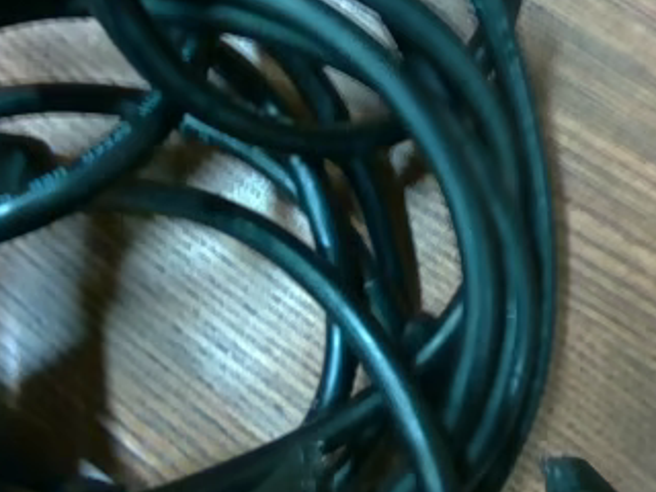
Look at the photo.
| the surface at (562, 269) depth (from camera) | 0.119 m. |
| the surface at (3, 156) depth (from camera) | 0.122 m. |
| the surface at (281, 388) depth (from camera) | 0.128 m. |
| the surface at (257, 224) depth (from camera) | 0.119 m. |
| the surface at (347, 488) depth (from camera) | 0.112 m. |
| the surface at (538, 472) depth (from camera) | 0.117 m. |
